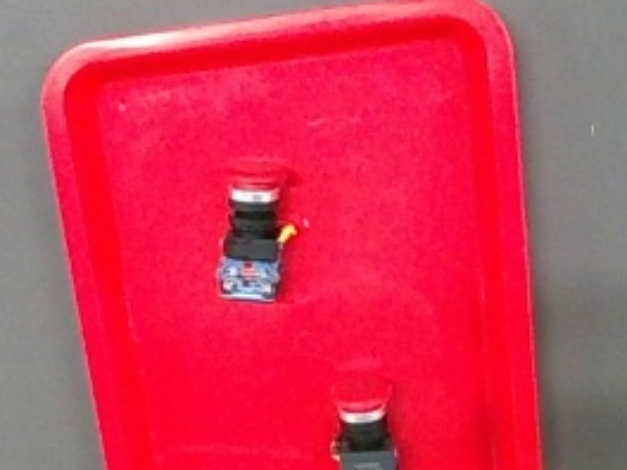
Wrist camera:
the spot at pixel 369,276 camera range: 555 millimetres
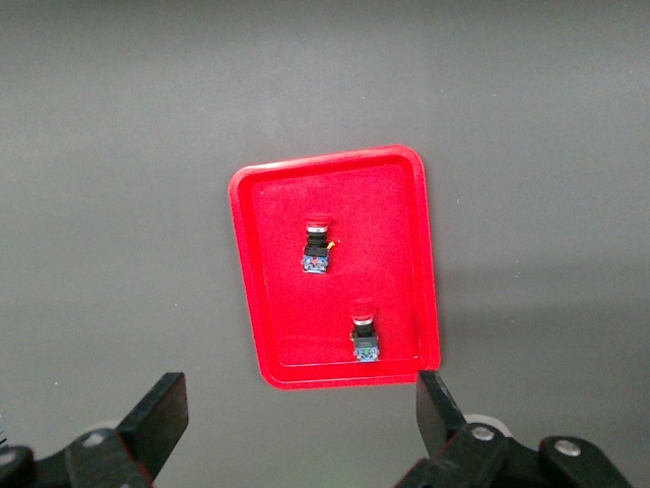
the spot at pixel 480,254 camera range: 544 millimetres
